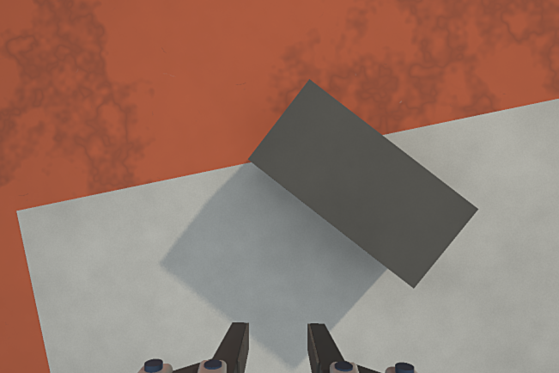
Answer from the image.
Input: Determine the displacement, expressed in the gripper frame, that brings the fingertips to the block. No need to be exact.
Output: 4 centimetres to the right; 6 centimetres up; 7 centimetres forward
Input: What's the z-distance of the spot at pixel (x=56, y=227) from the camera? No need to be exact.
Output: 26 centimetres
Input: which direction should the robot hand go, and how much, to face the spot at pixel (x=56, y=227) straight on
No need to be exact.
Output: 15 centimetres to the left; 3 centimetres up
